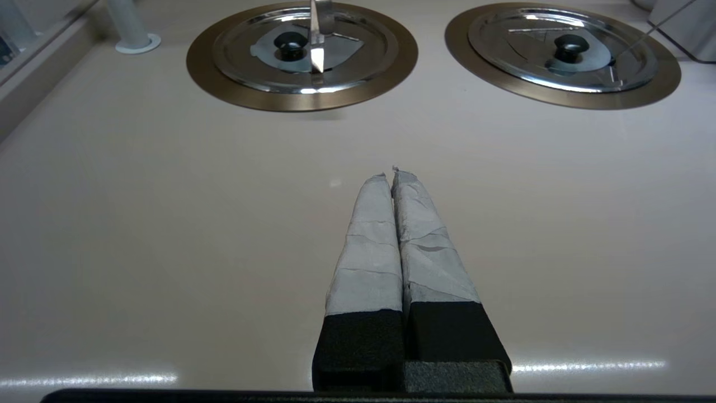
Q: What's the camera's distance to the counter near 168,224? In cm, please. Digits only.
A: 30.2
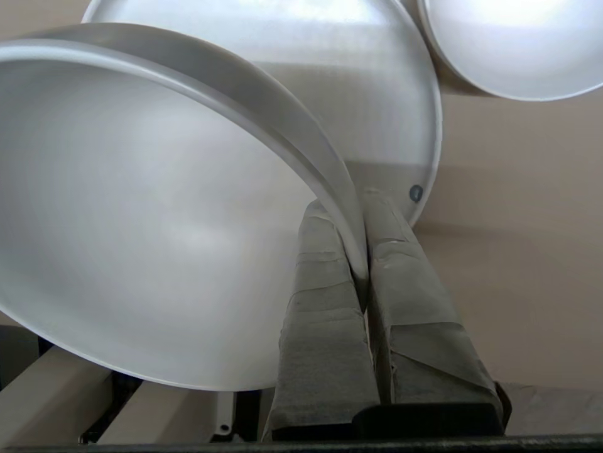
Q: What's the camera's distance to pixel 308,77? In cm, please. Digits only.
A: 26.4
